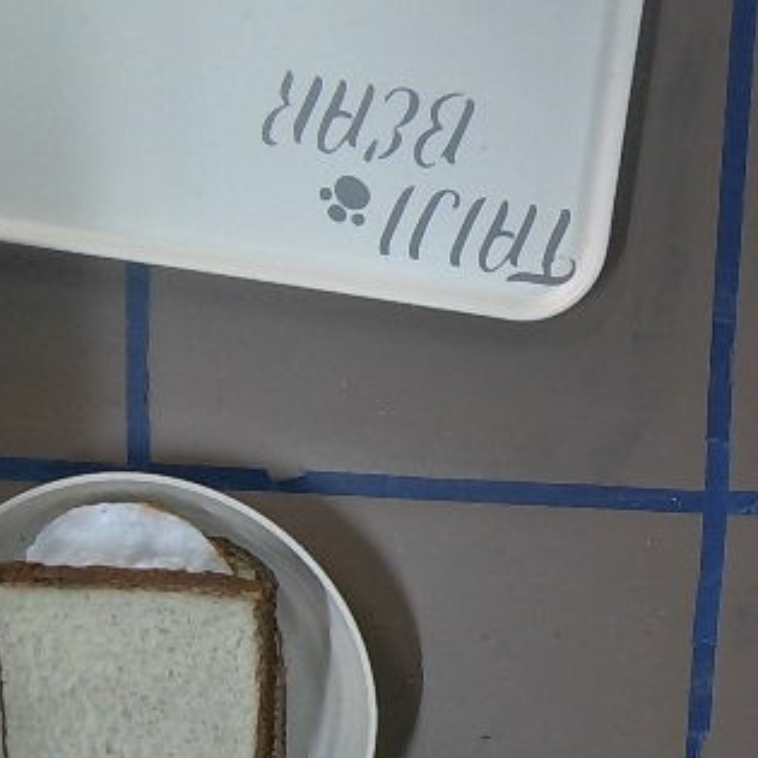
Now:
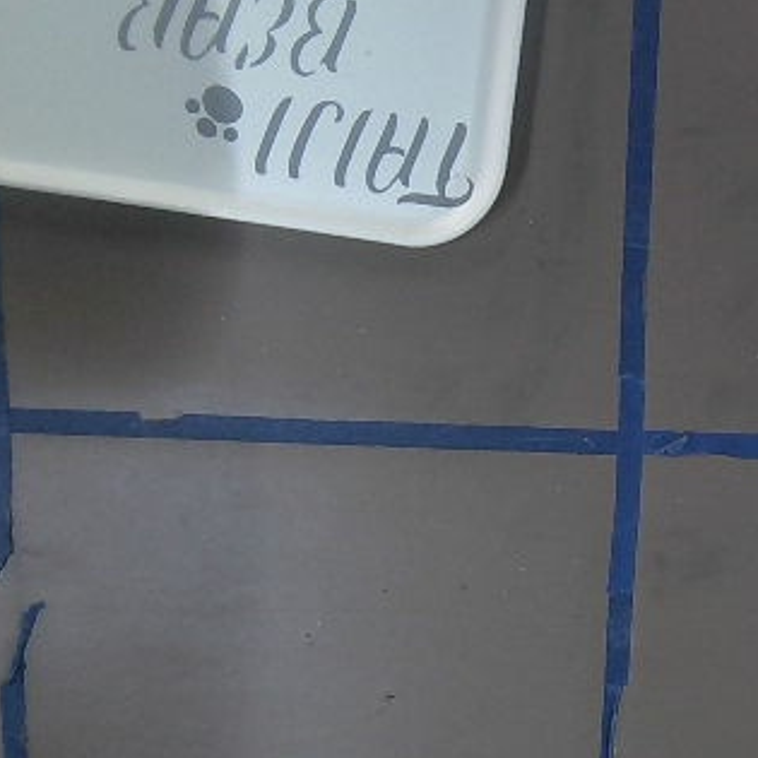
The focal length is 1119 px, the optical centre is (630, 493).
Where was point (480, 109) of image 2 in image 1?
[583, 196]
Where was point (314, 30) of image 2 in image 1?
[436, 126]
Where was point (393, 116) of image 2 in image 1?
[505, 203]
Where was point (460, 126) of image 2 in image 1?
[565, 212]
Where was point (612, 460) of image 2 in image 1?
[699, 518]
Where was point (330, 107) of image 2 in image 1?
[448, 195]
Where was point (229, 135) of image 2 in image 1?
[357, 220]
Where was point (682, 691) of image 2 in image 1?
out of view
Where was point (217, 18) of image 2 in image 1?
[350, 116]
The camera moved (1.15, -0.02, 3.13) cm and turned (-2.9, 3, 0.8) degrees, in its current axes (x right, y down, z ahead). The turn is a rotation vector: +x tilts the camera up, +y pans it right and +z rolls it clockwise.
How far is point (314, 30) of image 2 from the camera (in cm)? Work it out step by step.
Same point in image 1: (436, 126)
Lens distortion: small
Without the rotation = (436, 126) rotated by (2.9, -3, -0.8) degrees = (365, 61)
Parallax in x = 365 - 314 = 51 px
Pixels from centre = 365 - 630 = -265 px
Depth = (focal length * move right - pixels from centre * move ahead) / parallax = (1119 * 1.15 - (-265) * 3.13) / 51 = (1286.85 - (-829.45)) / 51 = 2116.3 / 51 = 41.5 cm
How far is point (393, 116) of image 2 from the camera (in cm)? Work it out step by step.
Same point in image 1: (505, 203)
Lens distortion: small
Without the rotation = (505, 203) rotated by (2.9, -3, -0.8) degrees = (438, 142)
Parallax in x = 438 - 393 = 45 px
Pixels from centre = 438 - 630 = -192 px
Depth = (focal length * move right - pixels from centre * move ahead) / parallax = (1119 * 1.15 - (-192) * 3.13) / 45 = (1286.85 - (-600.96)) / 45 = 1887.81 / 45 = 42.0 cm
